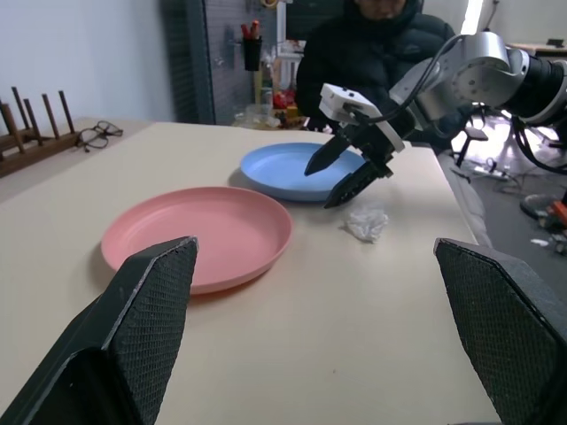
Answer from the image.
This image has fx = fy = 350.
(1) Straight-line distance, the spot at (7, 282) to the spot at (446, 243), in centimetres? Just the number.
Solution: 37.2
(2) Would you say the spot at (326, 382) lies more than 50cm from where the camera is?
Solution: no
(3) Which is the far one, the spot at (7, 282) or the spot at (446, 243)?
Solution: spot at (7, 282)
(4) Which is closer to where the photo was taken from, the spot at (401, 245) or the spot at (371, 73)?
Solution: spot at (401, 245)
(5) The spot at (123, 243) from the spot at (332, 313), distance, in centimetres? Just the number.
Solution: 21.8
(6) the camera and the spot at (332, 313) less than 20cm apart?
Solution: no
